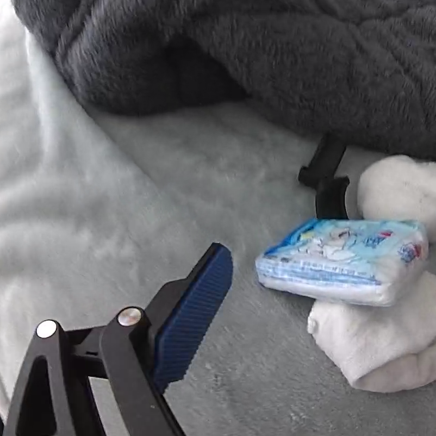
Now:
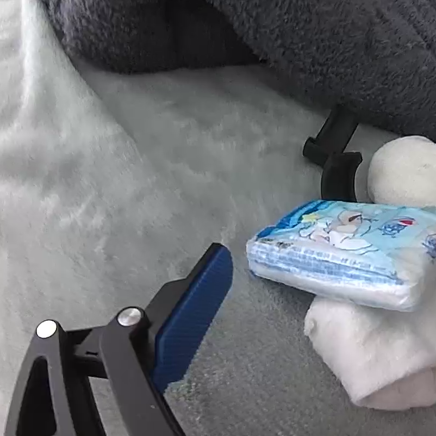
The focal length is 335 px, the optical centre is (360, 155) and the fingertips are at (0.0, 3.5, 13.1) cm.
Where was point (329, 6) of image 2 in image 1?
[311, 46]
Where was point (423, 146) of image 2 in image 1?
[403, 166]
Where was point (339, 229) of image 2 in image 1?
[331, 243]
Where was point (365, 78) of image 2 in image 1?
[349, 107]
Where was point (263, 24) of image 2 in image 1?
[254, 69]
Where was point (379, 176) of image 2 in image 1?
[366, 195]
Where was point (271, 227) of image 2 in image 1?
[275, 246]
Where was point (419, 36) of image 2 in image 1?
[397, 62]
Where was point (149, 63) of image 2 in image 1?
[155, 106]
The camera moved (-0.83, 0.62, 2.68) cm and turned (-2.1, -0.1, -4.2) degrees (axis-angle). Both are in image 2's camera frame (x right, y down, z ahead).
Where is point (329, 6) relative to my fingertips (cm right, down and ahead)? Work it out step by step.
In image 1: (311, 46)
Lens distortion: too large to triangulate
Depth by eye ≈ 18.5 cm
Right of the camera ≈ -1.9 cm
Down from the camera ≈ -8.9 cm
From the fingertips = (right, down, depth) - fingertips = (-1.9, -8.9, 18.5) - (0.0, 3.5, 13.1) = (-1.9, -12.4, 5.4) cm
Would the fingertips close on that exact spot? no
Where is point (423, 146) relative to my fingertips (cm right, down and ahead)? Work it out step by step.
In image 1: (403, 166)
Lens distortion: small
Without the rotation = (403, 166) rotated by (2.1, 0.1, 4.2) degrees = (403, 157)
Shift in x = 403 - 423 = -20 px
Pixels from centre = 403 - 360 = 43 px
Depth = (focal length * move right - pixels from centre * move ahead) / shift = (335 * (-0.83) - 43 * 2.68) / (-20) = (-278.05 - 115.24) / (-20) = -393.29 / (-20) = 19.7 cm
Right of the camera = (x - centre x) * depth / focal length = (423 - 360) * 19.7 / 335 = 3.7 cm
Down from the camera = (y - centre y) * depth / focal length = (146 - 155) * 19.7 / 335 = -0.5 cm
From the fingertips = (right, down, depth) - fingertips = (3.7, -0.5, 19.7) - (0.0, 3.5, 13.1) = (3.7, -4.0, 6.6) cm
Would the fingertips close on that exact spot? no
